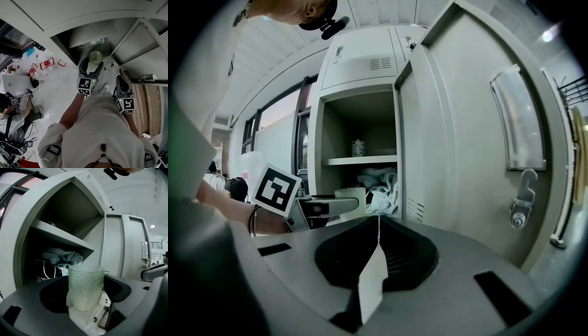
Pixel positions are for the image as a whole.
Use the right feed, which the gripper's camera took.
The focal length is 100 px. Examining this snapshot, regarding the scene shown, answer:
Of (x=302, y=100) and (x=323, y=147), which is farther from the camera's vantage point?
(x=302, y=100)

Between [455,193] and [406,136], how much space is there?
163mm

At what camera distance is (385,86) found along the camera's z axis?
25.4cm

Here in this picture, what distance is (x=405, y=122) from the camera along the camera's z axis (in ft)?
0.724

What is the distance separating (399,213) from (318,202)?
0.646ft

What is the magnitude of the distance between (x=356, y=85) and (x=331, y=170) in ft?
1.003

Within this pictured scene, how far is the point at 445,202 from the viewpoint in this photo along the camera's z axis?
0.389 ft

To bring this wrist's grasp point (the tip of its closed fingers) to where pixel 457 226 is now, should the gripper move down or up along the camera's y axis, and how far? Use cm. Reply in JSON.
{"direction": "down", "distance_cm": 2.3}

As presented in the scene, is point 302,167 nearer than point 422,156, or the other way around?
point 422,156

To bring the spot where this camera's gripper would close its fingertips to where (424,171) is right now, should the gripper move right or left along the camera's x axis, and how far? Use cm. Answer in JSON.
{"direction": "right", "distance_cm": 8.9}

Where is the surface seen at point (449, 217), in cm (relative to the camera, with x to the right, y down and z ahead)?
(9.8, 6.8, 11.0)

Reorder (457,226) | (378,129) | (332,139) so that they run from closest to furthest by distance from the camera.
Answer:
1. (457,226)
2. (332,139)
3. (378,129)

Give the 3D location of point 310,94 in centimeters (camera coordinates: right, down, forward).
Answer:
(-101.3, -110.9, 113.6)

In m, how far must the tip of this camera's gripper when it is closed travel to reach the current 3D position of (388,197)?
0.288

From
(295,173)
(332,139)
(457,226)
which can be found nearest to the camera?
(457,226)

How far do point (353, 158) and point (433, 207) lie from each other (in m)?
0.255

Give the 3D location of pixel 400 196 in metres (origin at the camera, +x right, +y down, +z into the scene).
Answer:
(0.057, 0.073, 0.247)

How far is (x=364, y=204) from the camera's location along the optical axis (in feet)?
0.716

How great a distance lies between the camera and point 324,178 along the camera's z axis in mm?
318

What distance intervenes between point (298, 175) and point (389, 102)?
51.14 inches

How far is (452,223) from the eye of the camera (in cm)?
10.5

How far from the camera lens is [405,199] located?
24.0cm

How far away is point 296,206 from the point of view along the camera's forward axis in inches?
4.63

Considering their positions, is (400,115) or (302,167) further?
(302,167)

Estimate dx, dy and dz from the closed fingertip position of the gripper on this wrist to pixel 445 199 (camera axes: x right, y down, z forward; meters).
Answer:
(0.100, -0.010, 0.012)

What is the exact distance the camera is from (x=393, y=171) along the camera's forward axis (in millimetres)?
388

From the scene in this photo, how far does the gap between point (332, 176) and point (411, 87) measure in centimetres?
38.0
